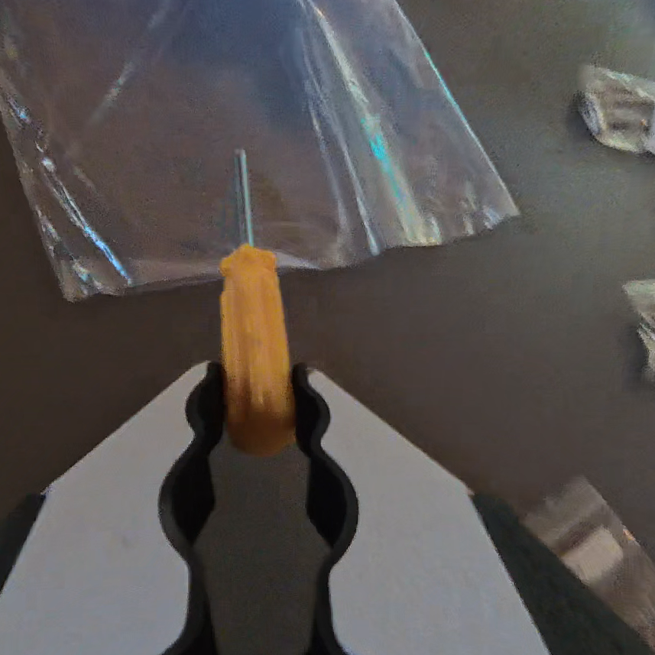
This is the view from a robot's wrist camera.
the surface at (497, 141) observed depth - 27.3 centimeters
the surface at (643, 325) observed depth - 23.8 centimeters
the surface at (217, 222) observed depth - 23.3 centimeters
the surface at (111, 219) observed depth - 22.6 centimeters
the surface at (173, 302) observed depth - 21.4 centimeters
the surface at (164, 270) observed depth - 21.9 centimeters
